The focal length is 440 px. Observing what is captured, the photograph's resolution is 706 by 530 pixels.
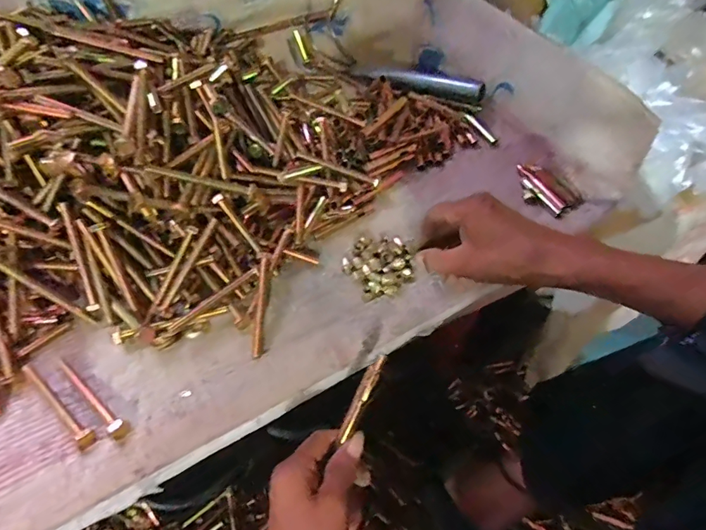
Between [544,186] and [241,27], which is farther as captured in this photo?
[241,27]

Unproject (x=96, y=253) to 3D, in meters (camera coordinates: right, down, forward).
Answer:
(-0.249, -0.011, 0.428)

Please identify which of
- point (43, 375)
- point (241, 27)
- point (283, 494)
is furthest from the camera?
point (241, 27)

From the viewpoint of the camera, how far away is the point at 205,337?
0.435 metres

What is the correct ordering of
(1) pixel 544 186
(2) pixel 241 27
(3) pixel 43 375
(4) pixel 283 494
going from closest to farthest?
(4) pixel 283 494, (3) pixel 43 375, (1) pixel 544 186, (2) pixel 241 27

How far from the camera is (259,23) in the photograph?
79.5 cm

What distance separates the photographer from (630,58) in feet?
2.079

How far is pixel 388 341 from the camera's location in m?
0.437

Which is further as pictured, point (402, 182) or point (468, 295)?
point (402, 182)

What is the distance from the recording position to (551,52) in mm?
544

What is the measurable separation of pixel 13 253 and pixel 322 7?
0.675m

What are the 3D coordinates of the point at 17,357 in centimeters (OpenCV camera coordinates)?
(-31.1, 8.6, 40.8)

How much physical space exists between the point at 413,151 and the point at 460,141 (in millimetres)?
81

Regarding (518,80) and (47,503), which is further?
(518,80)

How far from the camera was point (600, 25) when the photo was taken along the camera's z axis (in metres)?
0.725

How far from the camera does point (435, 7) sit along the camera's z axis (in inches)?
25.73

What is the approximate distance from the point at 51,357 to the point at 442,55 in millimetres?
625

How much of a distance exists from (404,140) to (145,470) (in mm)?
449

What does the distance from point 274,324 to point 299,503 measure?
174 millimetres

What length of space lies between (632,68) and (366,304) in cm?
53.1

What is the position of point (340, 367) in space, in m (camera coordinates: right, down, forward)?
(-0.011, 0.097, 0.421)

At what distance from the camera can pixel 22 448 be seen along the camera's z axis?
14.39 inches

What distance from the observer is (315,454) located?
35.1 centimetres
